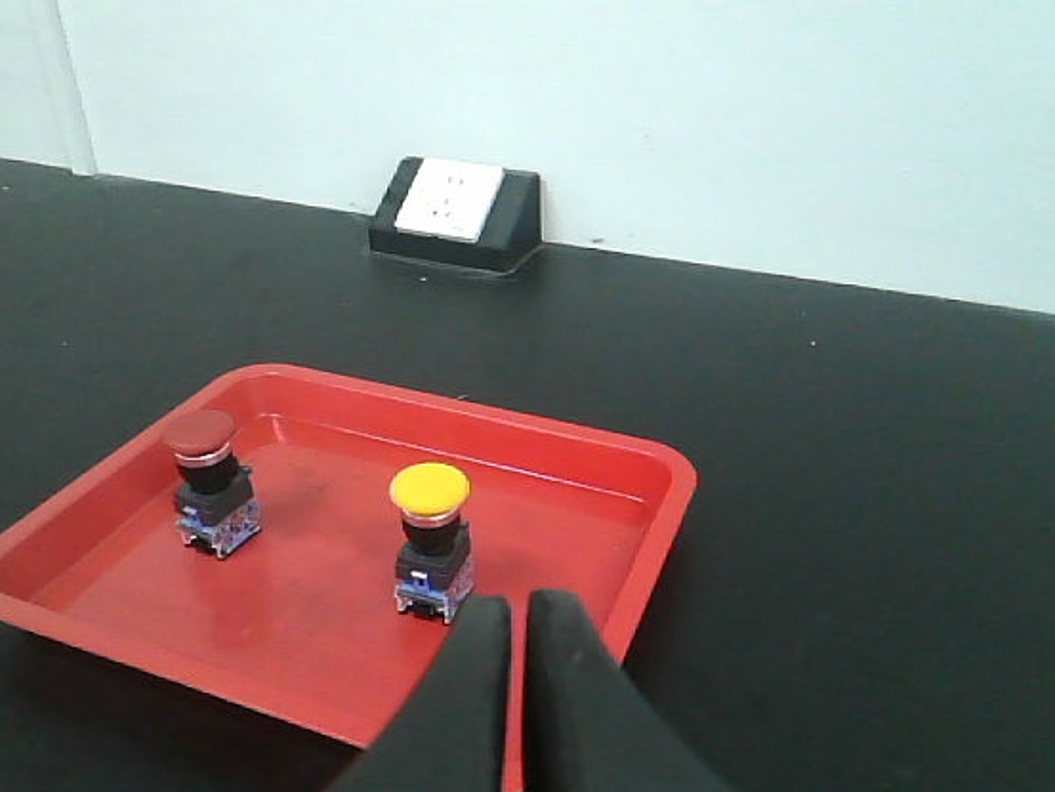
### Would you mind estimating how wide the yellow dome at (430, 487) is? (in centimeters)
3.8 cm

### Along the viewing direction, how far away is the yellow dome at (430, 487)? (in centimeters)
45.6 cm

